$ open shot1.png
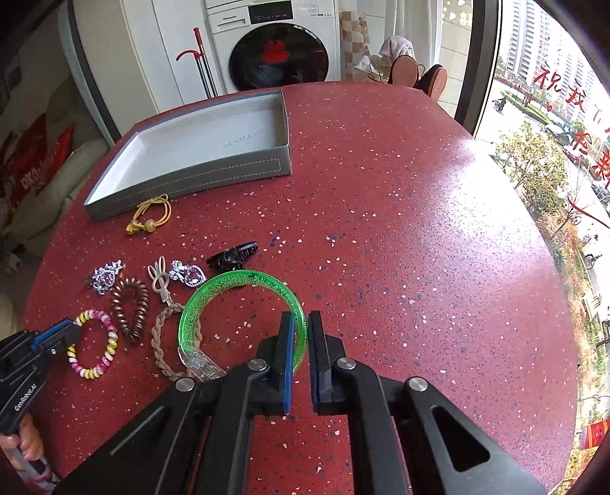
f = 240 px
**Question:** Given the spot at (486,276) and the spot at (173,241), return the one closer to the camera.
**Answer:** the spot at (486,276)

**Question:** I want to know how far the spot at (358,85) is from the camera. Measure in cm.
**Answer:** 40.0 cm

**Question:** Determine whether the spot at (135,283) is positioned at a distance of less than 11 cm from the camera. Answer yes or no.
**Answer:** no

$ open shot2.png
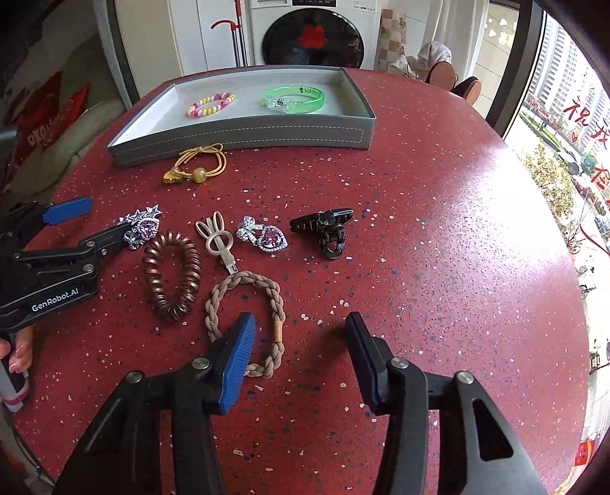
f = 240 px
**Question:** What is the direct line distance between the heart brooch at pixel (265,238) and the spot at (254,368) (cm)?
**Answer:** 7.8 cm

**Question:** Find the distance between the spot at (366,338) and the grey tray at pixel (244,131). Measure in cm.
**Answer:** 19.6 cm

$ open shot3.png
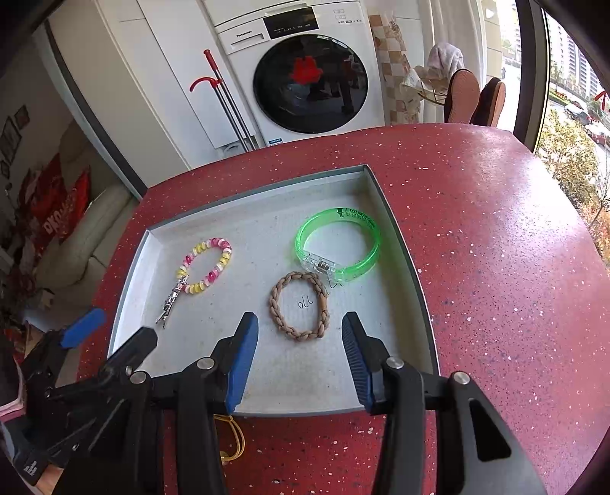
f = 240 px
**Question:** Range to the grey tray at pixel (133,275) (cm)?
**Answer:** 23.8 cm

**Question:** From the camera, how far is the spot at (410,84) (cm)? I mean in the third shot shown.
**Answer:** 57.4 cm

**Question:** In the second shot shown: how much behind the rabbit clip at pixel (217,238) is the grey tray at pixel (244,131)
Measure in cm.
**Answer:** 3.7 cm

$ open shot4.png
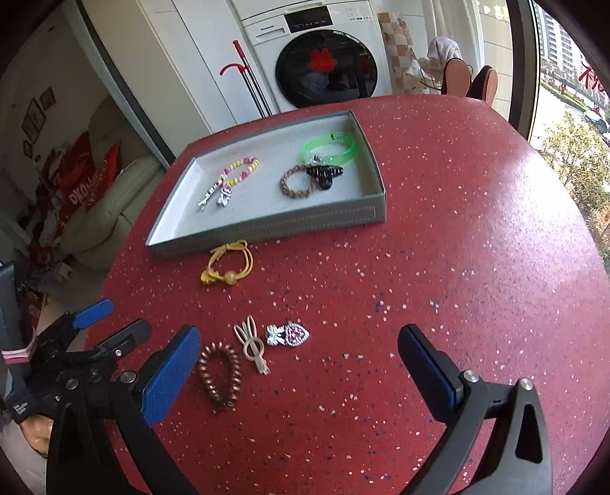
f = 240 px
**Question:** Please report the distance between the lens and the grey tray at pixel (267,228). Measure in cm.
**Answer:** 22.9 cm

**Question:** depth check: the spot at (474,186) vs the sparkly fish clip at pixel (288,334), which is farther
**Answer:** the spot at (474,186)

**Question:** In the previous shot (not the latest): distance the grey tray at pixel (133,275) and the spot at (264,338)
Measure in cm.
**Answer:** 19.1 cm

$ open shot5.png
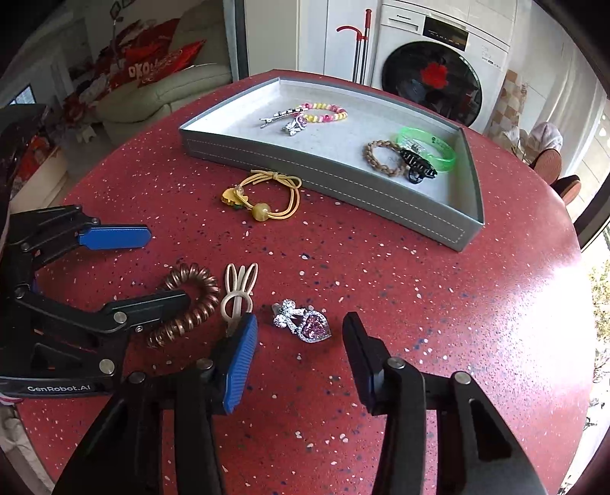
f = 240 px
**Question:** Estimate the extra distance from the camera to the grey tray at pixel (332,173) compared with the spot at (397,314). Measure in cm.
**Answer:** 2.9 cm

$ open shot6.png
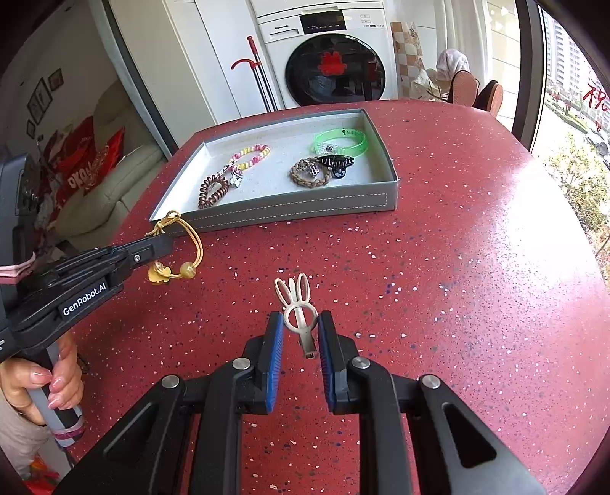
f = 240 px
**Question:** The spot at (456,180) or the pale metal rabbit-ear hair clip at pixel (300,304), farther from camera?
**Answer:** the spot at (456,180)

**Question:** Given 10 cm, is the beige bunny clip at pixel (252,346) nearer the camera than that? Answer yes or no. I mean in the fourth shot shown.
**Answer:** no

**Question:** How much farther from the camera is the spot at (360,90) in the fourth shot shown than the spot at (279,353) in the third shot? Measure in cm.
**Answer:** 74.3 cm

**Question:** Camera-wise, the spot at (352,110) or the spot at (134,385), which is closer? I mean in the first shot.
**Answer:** the spot at (134,385)

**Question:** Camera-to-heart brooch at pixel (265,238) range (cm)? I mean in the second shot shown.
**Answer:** 14.6 cm

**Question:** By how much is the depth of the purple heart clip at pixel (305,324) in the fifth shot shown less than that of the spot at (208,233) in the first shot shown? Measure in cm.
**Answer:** 8.2 cm

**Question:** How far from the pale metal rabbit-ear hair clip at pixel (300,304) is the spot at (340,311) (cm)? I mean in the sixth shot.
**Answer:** 5.5 cm

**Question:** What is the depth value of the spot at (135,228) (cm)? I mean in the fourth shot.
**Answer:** 38.7 cm

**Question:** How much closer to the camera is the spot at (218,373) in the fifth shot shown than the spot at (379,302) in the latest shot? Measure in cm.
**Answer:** 9.7 cm

